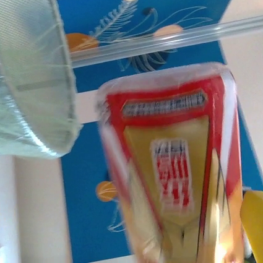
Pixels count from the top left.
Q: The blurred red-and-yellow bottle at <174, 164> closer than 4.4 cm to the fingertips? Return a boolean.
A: True
